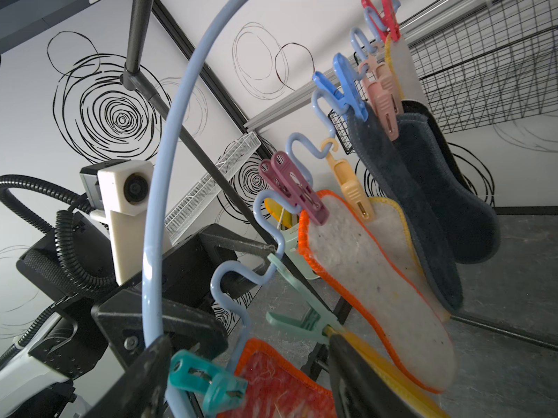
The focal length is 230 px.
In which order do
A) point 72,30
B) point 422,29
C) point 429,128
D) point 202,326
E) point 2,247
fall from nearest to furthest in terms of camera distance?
point 202,326 → point 429,128 → point 422,29 → point 2,247 → point 72,30

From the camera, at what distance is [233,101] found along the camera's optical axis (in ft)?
2.712

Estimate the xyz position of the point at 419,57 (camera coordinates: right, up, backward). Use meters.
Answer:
(0.247, 0.252, -0.452)

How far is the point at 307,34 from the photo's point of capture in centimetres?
54.1

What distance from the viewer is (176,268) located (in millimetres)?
175

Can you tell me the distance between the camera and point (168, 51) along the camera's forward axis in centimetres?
71.9

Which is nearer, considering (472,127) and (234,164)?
(472,127)

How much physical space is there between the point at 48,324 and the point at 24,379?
0.229 feet

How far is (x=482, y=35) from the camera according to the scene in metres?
0.395

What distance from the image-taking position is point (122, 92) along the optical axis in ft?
2.103

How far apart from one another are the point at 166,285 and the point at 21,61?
767 millimetres

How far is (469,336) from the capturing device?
0.430m

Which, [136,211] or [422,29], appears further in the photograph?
[422,29]

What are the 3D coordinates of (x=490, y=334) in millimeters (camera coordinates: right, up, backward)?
(332, -187, -418)

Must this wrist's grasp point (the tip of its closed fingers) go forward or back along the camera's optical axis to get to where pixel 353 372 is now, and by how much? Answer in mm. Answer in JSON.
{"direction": "back", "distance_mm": 17}

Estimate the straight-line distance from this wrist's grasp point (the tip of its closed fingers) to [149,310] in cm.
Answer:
4.4

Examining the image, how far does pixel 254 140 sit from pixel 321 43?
0.352 m

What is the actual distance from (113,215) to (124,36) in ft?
2.559

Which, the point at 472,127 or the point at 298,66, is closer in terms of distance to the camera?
the point at 472,127

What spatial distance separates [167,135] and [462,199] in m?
0.292

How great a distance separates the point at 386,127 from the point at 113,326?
25.3 cm

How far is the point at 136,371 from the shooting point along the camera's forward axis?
0.218ft

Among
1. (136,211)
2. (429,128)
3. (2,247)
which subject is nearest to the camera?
(136,211)

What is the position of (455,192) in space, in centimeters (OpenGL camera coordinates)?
(17.9, 1.6, -26.5)

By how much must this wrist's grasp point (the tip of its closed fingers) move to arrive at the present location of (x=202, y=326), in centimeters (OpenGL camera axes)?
(-2.6, -0.2, -1.4)

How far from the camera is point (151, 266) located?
91mm

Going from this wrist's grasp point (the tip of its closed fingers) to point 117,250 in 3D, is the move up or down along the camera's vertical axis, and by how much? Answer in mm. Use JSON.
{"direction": "up", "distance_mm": 23}
